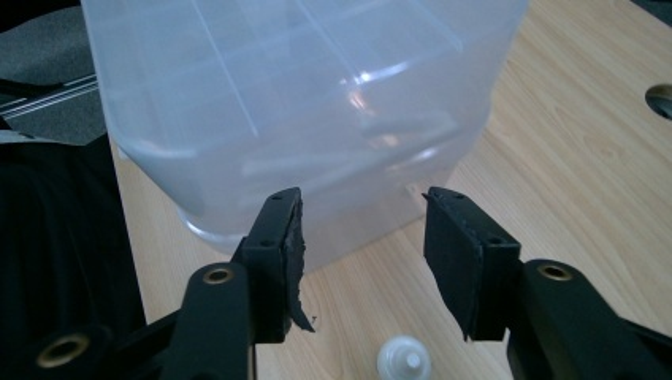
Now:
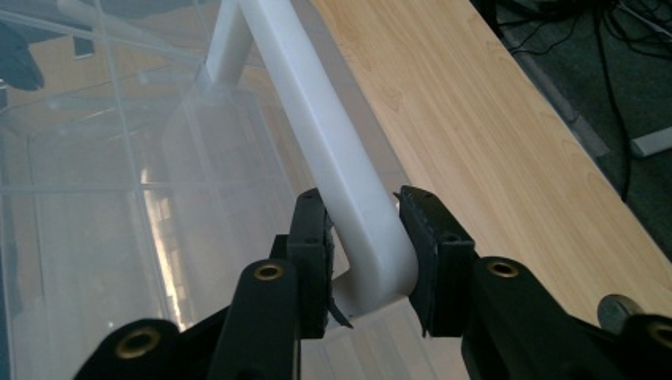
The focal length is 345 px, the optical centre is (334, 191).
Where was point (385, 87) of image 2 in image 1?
out of view
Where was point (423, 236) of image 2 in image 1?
on the gripper
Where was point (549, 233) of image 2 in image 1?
[583, 47]
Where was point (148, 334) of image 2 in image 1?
on the gripper
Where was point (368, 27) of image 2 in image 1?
out of view
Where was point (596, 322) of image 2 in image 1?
[647, 106]
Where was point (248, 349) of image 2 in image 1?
on the gripper
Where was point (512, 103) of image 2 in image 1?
out of view
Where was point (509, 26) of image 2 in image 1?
out of view
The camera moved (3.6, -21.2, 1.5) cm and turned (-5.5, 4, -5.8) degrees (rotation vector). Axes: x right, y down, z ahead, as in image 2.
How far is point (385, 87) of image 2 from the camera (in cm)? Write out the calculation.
Same point in image 1: out of view, so can't triangulate
Depth by eye ~ 42.3 cm
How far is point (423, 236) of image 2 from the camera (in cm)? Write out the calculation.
Same point in image 1: it moves with the camera, so can't triangulate
Depth by eye ~ 8.2 cm
